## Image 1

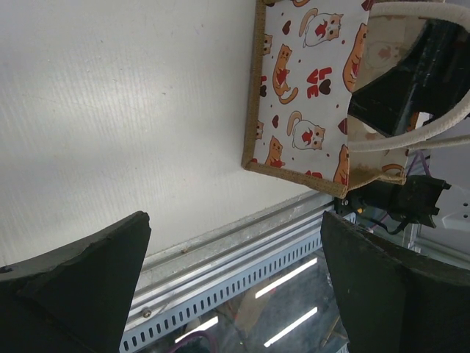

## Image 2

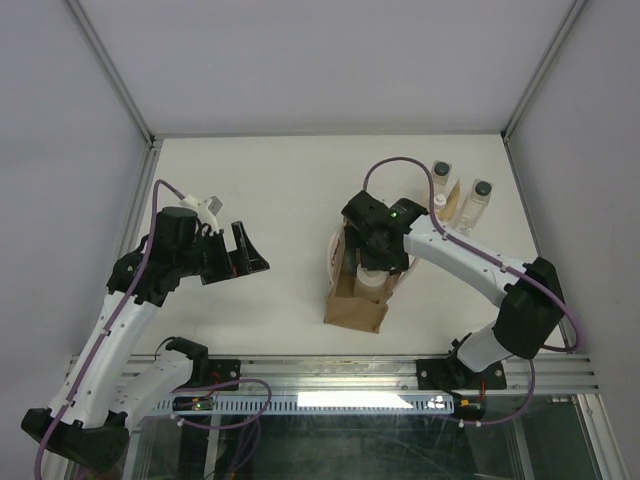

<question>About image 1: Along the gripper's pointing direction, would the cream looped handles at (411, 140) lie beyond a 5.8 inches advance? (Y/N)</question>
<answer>N</answer>
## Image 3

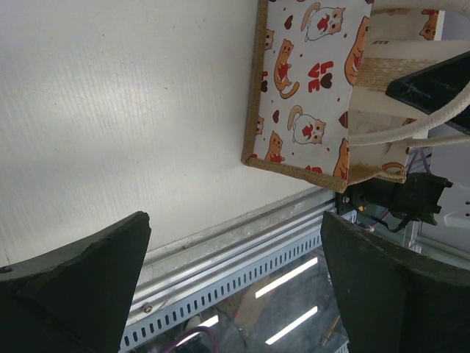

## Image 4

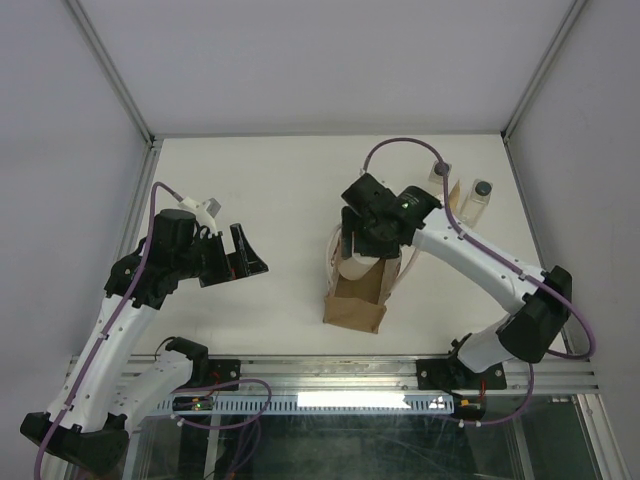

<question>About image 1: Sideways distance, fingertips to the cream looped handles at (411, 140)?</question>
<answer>right by 5.2 inches</answer>
